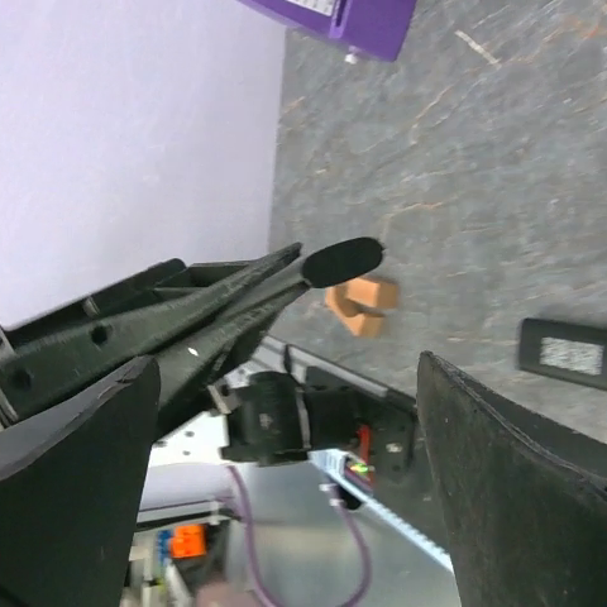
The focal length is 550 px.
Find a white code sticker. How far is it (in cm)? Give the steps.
Location: (568, 354)
Edge pixels: (542, 351), (602, 361)
Size in pixels = sqrt((602 - 542)^2 + (361 - 351)^2) = 61 px
Physical size: about 3.9 cm
Distance from the camera = focal length * physical size / size in pixels = 550 * 3.9 / 61 = 35.2 cm
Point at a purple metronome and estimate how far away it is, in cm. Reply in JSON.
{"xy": [374, 38], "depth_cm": 53.7}
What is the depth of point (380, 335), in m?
0.57
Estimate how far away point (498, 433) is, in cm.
9.2
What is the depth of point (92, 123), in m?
0.71
